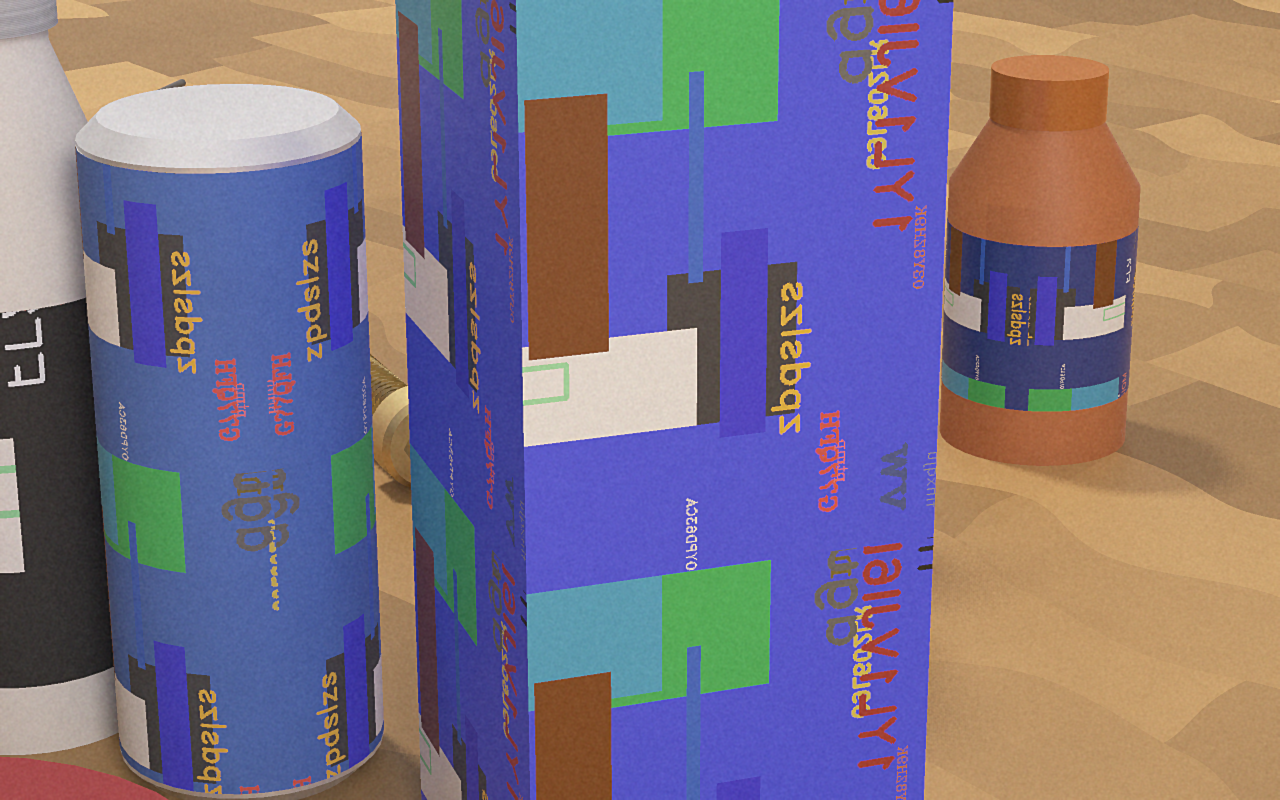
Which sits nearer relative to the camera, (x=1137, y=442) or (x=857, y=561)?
(x=857, y=561)

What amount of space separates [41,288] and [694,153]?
0.534ft

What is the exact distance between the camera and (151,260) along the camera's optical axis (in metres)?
0.491

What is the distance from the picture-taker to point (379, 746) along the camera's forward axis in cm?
55.5

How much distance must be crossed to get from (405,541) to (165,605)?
147mm

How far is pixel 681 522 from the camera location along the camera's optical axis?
437 mm

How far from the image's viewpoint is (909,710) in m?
0.464

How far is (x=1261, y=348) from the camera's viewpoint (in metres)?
0.794

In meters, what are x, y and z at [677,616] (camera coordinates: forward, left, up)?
(0.443, -0.006, -0.035)

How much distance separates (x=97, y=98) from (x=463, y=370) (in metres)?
0.679

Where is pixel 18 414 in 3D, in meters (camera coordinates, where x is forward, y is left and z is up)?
(0.528, 0.121, -0.003)

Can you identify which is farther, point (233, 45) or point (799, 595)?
point (233, 45)

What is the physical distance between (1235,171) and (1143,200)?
2.21 inches

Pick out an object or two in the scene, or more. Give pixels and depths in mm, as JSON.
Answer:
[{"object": "bottle", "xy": [1040, 272], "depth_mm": 687}]

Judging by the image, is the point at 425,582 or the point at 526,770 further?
the point at 425,582

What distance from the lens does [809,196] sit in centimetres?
42.6

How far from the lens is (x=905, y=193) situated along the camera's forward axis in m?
0.432

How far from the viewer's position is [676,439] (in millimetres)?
432
